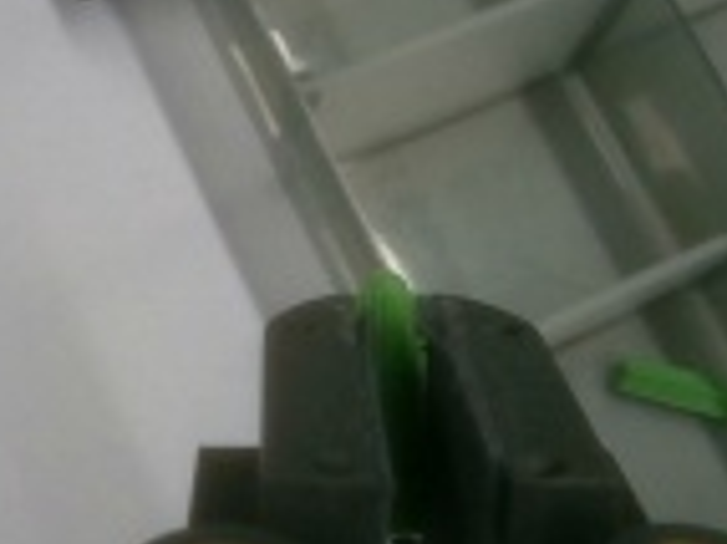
Camera-to-surface at (2, 99) range? Use a full sentence.
From the lens, the surface at (2, 99) is about 0.203 metres away.
If I'm looking through this camera, how far away is the surface at (622, 272)? Tell me briefly.
The depth of the surface at (622, 272) is 0.212 metres.
Say whether the surface at (617, 200) is located less than 0.47 metres from the camera that shot this.
yes
